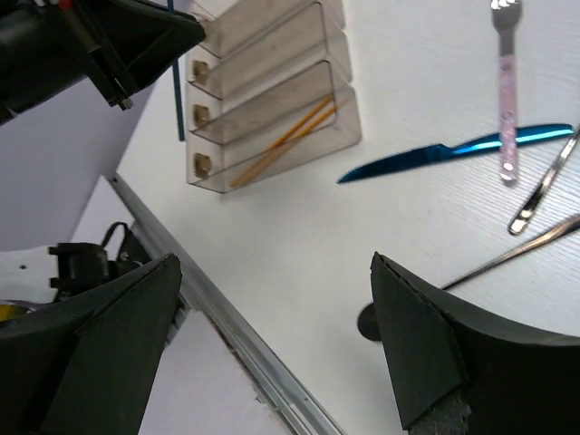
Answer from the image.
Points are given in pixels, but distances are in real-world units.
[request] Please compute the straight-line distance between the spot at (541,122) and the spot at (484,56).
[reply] 88 millimeters
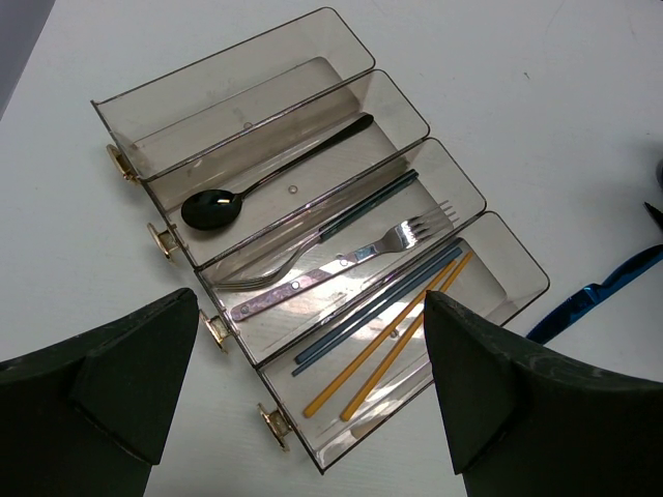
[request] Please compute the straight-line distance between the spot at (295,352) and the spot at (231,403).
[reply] 63 millimeters
